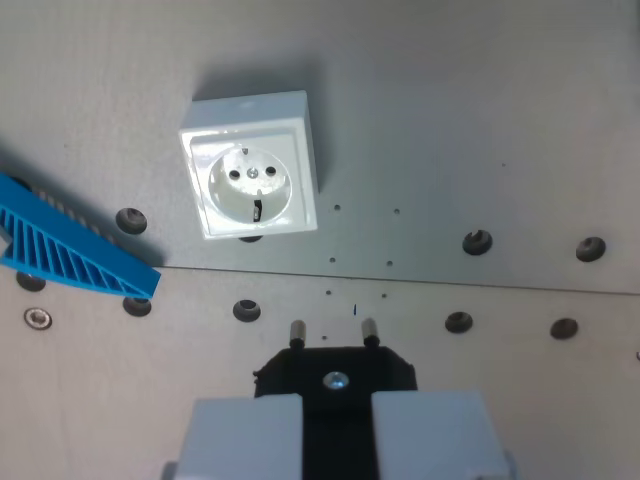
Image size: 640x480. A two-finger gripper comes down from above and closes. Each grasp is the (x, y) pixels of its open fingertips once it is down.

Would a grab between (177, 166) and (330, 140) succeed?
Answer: Yes

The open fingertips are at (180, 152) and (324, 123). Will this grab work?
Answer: Yes

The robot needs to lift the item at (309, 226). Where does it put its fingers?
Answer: [[178, 169], [332, 154]]

